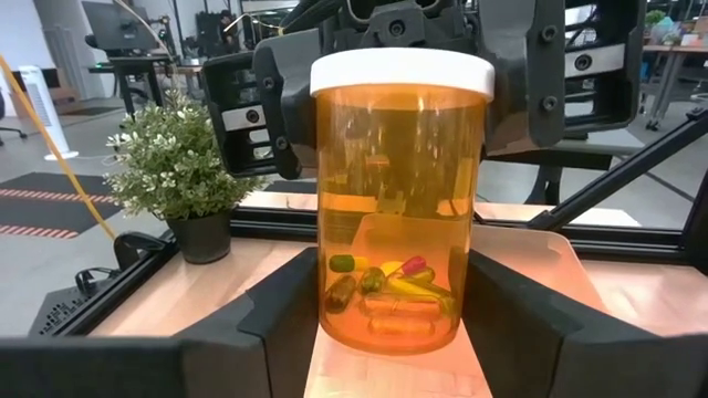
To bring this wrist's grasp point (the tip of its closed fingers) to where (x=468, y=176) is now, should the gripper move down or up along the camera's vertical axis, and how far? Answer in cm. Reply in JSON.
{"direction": "up", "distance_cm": 2.5}

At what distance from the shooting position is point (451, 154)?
0.257 ft

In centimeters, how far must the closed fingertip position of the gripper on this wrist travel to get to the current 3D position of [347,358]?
27.0

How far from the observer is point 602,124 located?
0.487 ft

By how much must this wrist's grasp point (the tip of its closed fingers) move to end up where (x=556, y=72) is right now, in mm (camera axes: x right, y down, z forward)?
(61, -65, 17)

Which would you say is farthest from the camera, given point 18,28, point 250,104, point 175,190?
point 18,28

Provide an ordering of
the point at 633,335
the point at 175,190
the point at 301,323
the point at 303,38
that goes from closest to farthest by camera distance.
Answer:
1. the point at 633,335
2. the point at 301,323
3. the point at 303,38
4. the point at 175,190

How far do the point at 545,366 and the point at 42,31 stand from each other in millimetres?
6660

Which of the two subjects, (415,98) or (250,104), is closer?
(415,98)

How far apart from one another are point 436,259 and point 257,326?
0.140 ft

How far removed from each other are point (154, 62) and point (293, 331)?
4203 millimetres

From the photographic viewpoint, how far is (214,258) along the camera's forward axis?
49.3 cm

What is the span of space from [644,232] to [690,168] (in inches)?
139.33

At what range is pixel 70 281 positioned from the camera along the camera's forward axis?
1796 millimetres

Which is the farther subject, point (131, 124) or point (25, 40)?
point (25, 40)

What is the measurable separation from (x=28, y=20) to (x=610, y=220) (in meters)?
6.479

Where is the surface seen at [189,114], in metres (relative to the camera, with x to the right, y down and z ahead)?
(-0.189, -0.099, 0.404)

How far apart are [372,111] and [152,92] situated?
4.219 m

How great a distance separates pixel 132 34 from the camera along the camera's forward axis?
3.436 metres

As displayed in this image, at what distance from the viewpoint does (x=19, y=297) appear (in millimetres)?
1686

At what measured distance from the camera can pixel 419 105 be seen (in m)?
0.074

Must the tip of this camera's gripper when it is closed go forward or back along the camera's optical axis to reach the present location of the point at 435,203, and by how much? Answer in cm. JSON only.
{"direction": "back", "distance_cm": 3.0}

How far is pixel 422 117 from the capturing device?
0.074 meters

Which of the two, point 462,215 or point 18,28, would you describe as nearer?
point 462,215

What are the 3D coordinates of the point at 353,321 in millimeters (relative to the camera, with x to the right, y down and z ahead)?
(-1, 28, 85)

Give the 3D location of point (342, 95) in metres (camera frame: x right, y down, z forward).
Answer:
(-0.003, -0.023, 0.077)

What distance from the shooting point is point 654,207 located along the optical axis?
7.924 ft
